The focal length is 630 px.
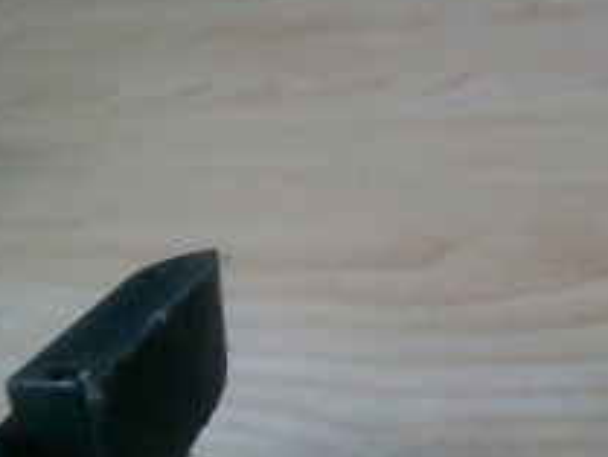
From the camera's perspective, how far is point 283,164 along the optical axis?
0.782 ft

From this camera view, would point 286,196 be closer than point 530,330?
No

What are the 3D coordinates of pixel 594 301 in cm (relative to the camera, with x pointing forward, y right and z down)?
(15.3, 7.5, 1.9)

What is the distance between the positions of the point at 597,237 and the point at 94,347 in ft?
0.47

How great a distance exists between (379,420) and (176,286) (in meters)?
0.07

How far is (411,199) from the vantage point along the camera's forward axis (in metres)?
0.20

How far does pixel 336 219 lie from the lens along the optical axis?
0.20 metres

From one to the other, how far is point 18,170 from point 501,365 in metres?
0.22

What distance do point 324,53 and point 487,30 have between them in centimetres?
7.7

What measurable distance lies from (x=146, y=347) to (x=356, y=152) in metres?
0.17

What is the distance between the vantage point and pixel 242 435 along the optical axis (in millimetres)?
151

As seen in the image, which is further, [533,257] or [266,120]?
[266,120]

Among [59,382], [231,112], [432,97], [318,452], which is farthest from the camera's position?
[231,112]

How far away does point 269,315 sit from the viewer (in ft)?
0.59

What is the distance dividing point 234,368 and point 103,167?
131 mm

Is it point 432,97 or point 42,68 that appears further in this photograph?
point 42,68

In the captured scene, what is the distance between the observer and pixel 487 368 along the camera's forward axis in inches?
5.77

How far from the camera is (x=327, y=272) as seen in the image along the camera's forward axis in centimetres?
18.7

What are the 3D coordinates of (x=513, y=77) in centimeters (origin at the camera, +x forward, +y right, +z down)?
(24.9, 8.5, -6.1)

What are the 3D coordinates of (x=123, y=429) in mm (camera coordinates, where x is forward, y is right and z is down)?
(71, -19, 22)

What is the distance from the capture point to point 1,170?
28.7 centimetres

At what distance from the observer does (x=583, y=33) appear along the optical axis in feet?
0.87

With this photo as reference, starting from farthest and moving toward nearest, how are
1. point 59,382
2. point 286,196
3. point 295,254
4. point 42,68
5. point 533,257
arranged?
point 42,68 > point 286,196 > point 295,254 > point 533,257 > point 59,382
